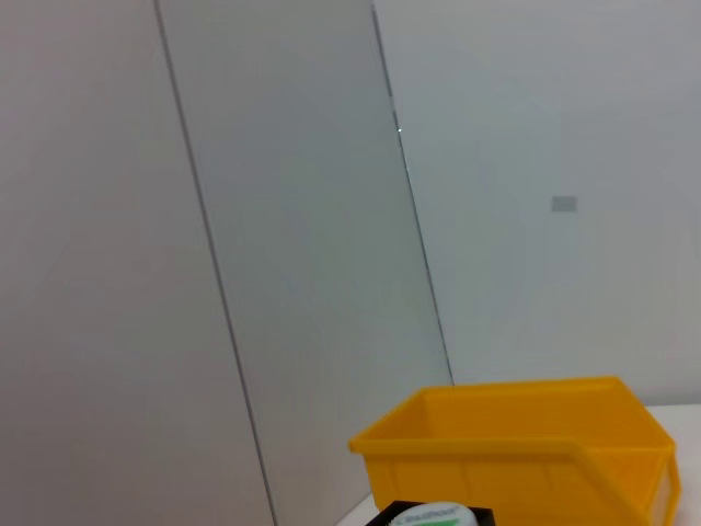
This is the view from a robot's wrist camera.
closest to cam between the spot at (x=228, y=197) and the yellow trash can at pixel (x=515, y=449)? The closer one is the yellow trash can at pixel (x=515, y=449).
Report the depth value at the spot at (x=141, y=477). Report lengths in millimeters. Maybe 513 mm.
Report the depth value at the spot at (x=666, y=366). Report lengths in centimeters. 80.9 cm from the camera.
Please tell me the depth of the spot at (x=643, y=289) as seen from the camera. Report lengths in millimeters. It's 807 mm away.
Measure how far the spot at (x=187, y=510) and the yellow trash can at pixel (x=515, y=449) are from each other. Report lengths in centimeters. Roughly 26.5 cm in a straight line.
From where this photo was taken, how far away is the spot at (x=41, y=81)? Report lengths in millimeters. The depth is 493 mm.
